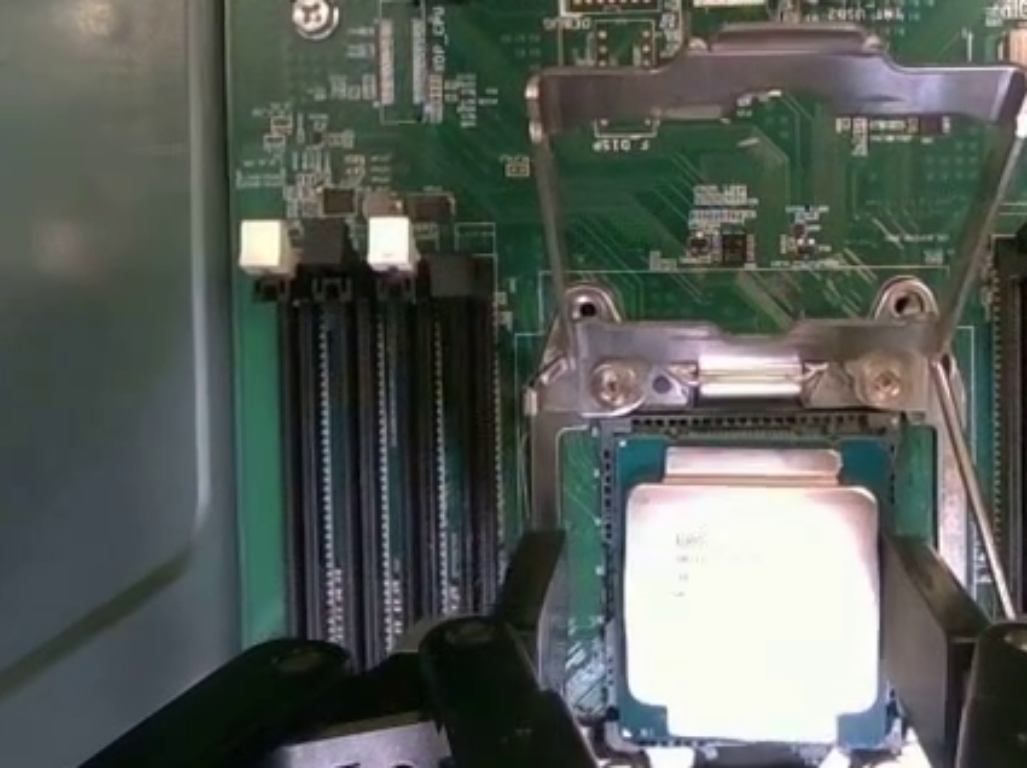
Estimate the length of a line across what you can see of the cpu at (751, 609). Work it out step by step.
True span ~ 5.0 cm
Opposite edges: (749, 743), (755, 451)
Span in pixels = sqrt((755 - 749)**2 + (743 - 451)**2) = 292 px
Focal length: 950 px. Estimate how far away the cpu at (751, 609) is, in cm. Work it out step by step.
Distance = focal length * true span / span in pixels = 950 * 5.0 / 292 = 16.3 cm
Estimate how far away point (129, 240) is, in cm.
14.2
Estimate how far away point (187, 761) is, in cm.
7.7
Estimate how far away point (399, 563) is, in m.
0.17
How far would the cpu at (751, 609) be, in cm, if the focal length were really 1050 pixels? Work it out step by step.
Distance = focal length * true span / span in pixels = 1050 * 5.0 / 292 = 18.0 cm
